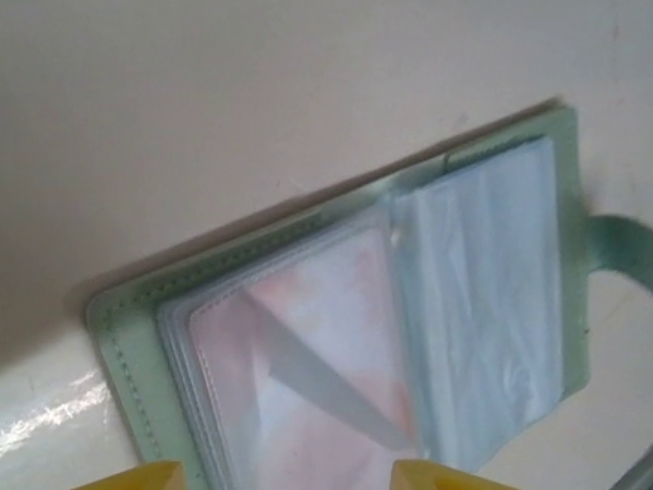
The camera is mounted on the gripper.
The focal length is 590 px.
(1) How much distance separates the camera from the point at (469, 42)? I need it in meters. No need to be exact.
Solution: 0.17 meters
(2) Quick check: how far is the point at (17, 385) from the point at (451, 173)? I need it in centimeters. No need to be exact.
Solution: 12 centimeters
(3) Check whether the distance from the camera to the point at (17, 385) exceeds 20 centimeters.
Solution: No
